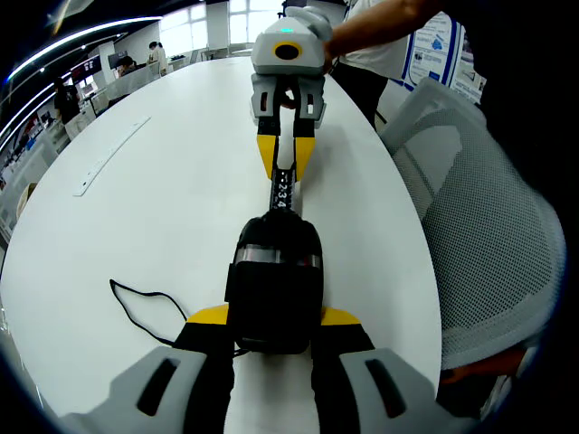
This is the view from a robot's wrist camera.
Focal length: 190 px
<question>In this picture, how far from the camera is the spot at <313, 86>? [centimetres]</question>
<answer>18.0 centimetres</answer>
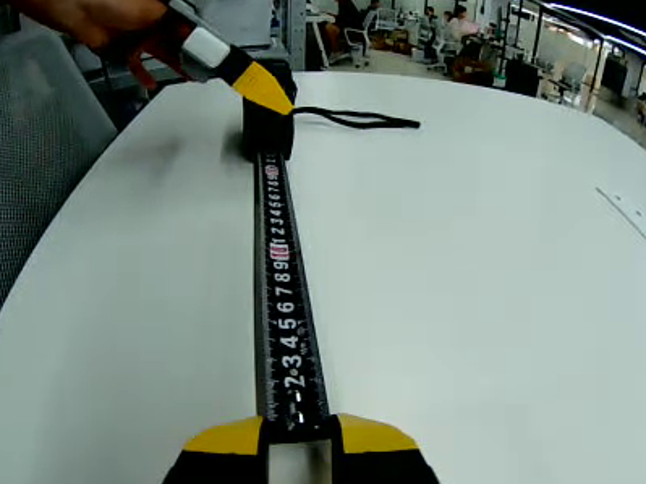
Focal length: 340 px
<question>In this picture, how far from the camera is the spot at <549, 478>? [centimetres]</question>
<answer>9.8 centimetres</answer>
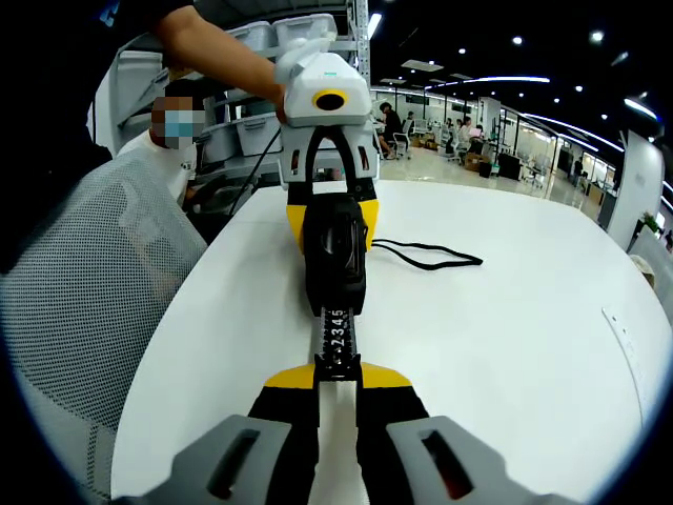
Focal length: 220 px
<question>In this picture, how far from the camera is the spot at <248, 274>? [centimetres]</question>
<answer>23.6 centimetres</answer>
